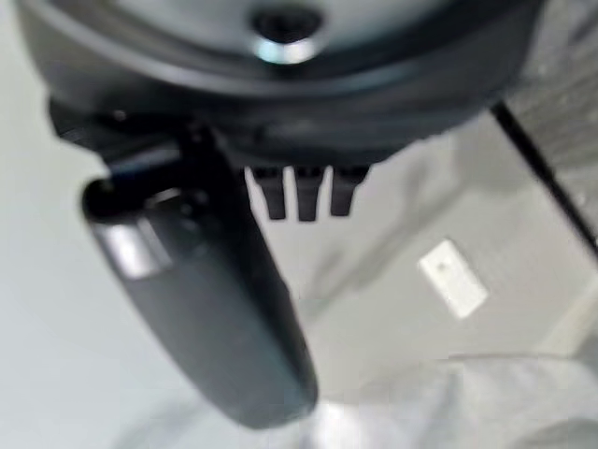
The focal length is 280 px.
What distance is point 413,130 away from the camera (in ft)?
0.20

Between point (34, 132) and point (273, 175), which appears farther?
point (34, 132)

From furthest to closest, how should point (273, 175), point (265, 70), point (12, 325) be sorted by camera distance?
1. point (12, 325)
2. point (273, 175)
3. point (265, 70)

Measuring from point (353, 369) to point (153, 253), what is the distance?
1.665 feet

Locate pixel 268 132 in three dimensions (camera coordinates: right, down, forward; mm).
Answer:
(-6, -22, 61)

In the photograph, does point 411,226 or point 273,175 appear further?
point 411,226

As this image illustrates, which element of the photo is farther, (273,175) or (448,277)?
(448,277)

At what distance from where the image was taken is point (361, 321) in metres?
0.50

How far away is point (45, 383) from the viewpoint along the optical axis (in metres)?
0.45

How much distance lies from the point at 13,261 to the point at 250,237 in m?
0.61

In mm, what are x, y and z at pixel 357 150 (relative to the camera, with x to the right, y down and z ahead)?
(14, -20, 68)

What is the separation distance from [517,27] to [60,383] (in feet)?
2.13

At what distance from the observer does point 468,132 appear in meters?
0.55

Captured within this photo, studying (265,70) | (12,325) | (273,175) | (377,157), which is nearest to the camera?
(265,70)

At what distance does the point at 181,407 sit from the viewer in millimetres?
468

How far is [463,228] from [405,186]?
0.14 m

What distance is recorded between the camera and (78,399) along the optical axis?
453mm

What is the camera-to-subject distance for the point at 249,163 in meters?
0.08

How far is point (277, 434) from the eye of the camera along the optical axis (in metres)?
0.46

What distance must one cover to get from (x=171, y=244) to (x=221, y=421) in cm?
53.0

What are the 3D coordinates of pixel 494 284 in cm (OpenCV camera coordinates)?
(36.0, 9.3, 51.7)

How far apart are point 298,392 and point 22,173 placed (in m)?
0.64

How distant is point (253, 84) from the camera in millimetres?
48
